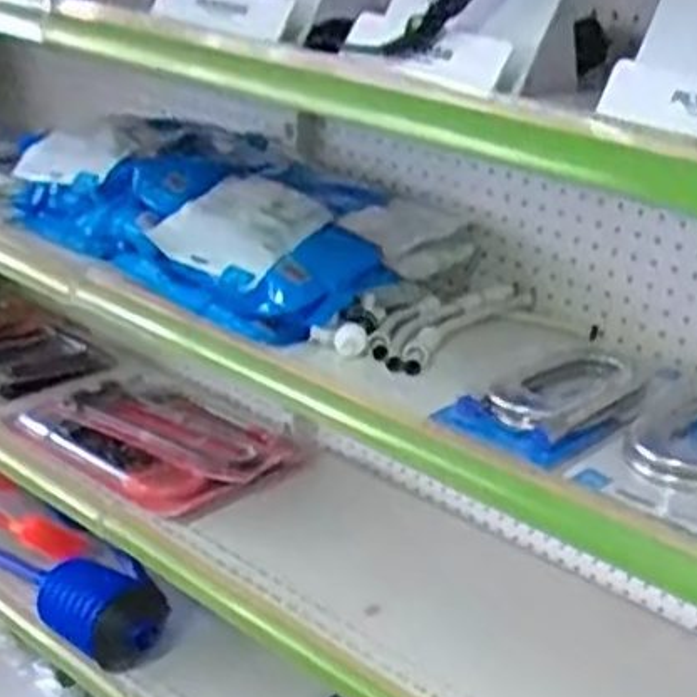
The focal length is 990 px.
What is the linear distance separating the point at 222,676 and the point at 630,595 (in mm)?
757

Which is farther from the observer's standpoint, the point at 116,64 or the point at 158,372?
the point at 158,372

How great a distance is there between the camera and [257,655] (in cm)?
166.1

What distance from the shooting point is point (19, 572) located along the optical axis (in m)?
1.908

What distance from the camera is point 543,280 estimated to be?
126.8 centimetres

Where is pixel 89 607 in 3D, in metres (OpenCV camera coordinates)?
(-0.450, 0.455, 1.742)

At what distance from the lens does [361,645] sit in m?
1.237

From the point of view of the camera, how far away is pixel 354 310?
1.167m

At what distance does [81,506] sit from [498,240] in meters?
0.719

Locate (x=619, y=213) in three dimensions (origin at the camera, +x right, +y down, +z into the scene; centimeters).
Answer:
(31.0, -15.1, 114.4)

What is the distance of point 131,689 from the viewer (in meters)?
1.600

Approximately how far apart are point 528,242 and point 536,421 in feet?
1.341

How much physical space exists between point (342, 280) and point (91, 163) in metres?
0.414

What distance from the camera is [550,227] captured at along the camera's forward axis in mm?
1225

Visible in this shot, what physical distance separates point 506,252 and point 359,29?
1.402 feet

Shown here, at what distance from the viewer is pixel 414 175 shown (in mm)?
1413

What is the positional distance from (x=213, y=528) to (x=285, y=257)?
50.2 centimetres

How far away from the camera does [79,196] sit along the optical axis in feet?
4.626

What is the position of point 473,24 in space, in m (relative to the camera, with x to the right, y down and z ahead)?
(0.109, -0.269, 0.886)
